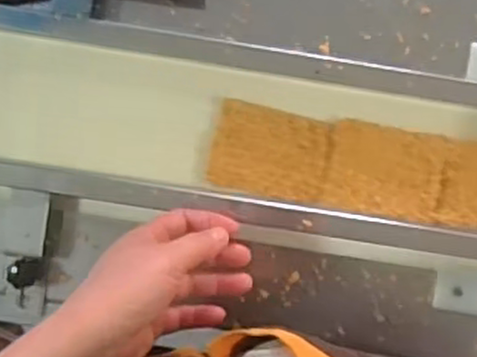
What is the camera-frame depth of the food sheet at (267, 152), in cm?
56.8
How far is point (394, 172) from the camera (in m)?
0.57
